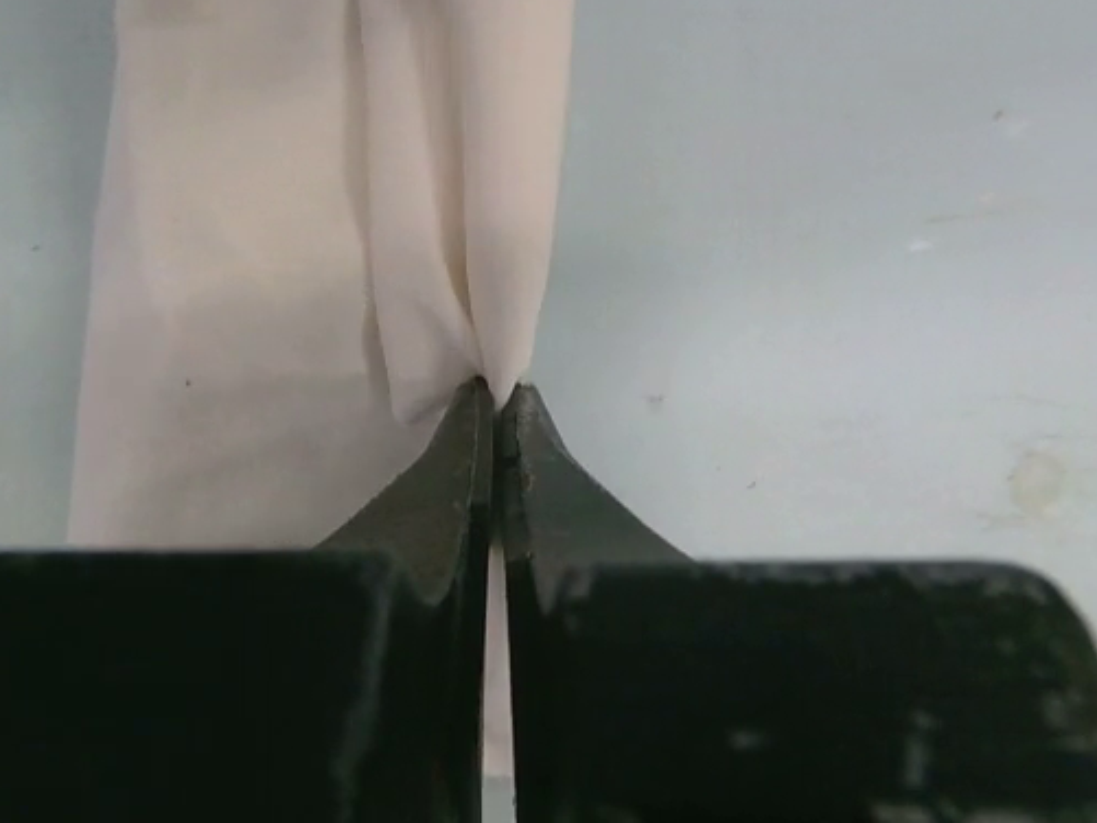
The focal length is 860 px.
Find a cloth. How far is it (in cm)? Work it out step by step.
Location: (333, 167)
Edge pixels: (110, 143), (558, 174)
Span in the image = √((558 - 110)² + (174 - 143)²) = 449 px
Actual span ≈ 7.8 cm
Depth = focal length · actual span / span in the image = 860 · 7.8 / 449 = 14.9 cm
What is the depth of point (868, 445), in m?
0.157
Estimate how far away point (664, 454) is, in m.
0.158
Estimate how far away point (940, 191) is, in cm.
15.0
